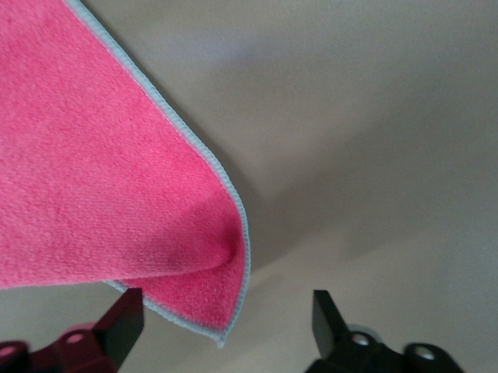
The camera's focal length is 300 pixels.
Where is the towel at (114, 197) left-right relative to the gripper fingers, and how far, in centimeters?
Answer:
Left by 6.3 centimeters
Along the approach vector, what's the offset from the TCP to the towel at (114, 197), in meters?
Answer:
About 0.006 meters
